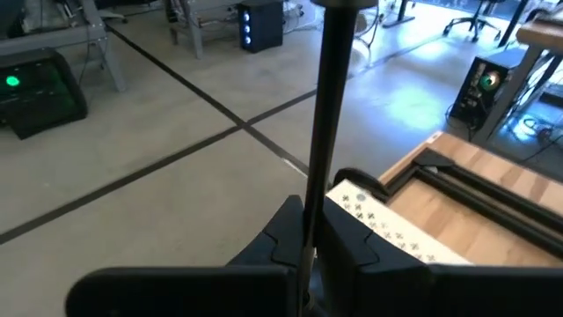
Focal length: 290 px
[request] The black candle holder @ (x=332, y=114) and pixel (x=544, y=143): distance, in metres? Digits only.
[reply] 2.47
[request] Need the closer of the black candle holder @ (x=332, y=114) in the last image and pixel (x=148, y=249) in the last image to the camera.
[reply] black candle holder @ (x=332, y=114) in the last image
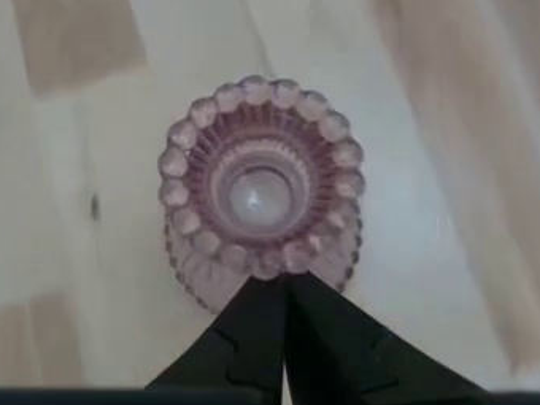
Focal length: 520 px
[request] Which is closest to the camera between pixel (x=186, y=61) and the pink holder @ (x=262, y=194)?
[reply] pink holder @ (x=262, y=194)
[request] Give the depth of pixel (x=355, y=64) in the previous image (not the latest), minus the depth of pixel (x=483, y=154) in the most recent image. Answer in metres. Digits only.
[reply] 2.99
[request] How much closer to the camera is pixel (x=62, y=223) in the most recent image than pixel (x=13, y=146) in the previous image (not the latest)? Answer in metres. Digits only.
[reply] 1.85
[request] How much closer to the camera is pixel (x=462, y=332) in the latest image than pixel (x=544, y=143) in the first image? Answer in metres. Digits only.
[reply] 1.67
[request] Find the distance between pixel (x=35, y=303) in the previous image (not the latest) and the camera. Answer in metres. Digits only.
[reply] 1.23
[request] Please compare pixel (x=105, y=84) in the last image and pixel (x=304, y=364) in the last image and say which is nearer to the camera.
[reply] pixel (x=304, y=364) in the last image
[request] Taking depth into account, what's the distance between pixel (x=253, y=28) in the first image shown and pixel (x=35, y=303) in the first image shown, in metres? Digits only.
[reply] 3.08
